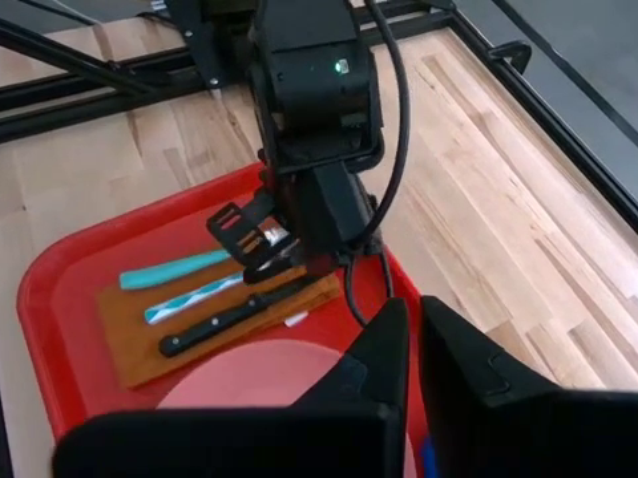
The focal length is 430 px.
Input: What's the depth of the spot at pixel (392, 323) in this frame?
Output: Around 8.5 centimeters.
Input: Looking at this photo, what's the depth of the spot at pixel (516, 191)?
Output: It's roughly 55.4 centimeters from the lens.
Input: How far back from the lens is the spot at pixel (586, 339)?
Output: 45.5 centimeters.
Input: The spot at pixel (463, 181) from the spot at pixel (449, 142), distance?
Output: My estimate is 6.8 centimeters.
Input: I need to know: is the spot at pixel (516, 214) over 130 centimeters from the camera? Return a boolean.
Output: false
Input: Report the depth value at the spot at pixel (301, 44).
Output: Close to 26.2 centimeters.
